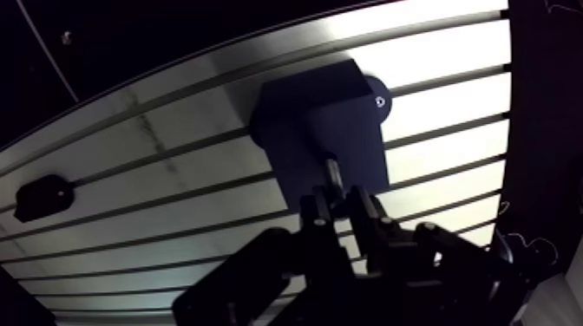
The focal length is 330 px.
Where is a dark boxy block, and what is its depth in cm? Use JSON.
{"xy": [319, 121], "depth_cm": 19.8}
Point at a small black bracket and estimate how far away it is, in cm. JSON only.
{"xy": [41, 195], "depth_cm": 31.3}
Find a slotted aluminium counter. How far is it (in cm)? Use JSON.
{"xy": [442, 53], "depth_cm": 23.6}
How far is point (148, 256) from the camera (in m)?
0.384
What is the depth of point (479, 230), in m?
0.355
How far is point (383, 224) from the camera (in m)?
0.135
